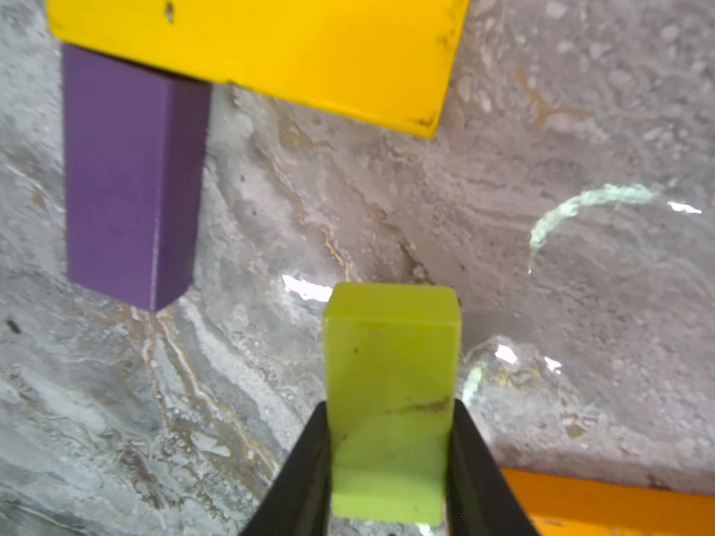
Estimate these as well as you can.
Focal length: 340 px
1. Is the yellow block near 256,19 nearer the camera than the marble worktop, or is it the reverse?
the yellow block
2. Let me know the depth of the purple block near 130,177. Measure in centimeters.
8.4 centimetres
3. Tell me how long the purple block near 130,177 is, end to end. Measure in centimeters.
6.0 centimetres
4. Okay, the orange block near 623,503 versus the lime green block near 390,343: which one's closer to the camera?
the lime green block
